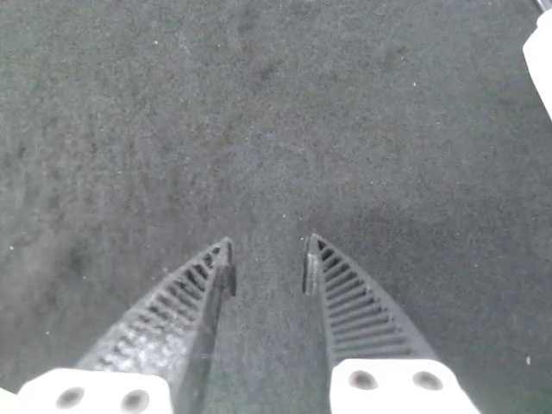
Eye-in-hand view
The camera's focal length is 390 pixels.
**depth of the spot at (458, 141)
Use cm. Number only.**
16.2

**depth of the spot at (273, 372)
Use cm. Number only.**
15.0

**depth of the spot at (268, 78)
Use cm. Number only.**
17.9

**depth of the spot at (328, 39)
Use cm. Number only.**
18.0

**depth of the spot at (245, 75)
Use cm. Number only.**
18.0

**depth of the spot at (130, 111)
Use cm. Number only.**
18.3

